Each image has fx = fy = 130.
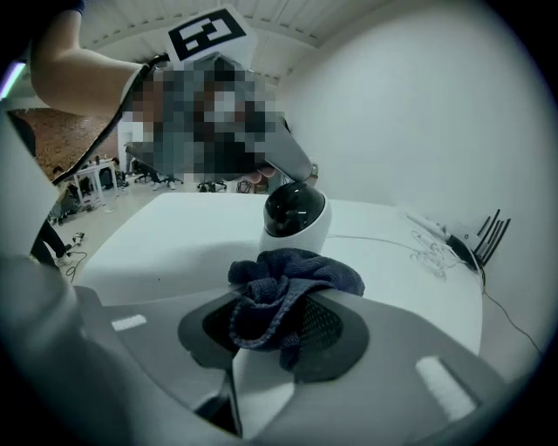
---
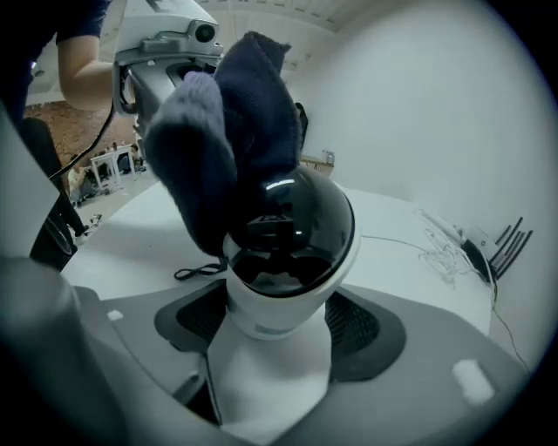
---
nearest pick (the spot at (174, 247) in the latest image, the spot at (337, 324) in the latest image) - The spot at (337, 324) in the latest image.
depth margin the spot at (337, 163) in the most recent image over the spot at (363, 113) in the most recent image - 42.4 centimeters.
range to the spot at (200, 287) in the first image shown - 12.6 centimeters.
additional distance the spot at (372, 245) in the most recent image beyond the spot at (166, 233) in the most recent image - 4.4 centimeters.
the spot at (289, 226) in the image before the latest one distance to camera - 11.6 centimeters.
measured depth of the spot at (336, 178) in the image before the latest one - 116.8 centimeters.
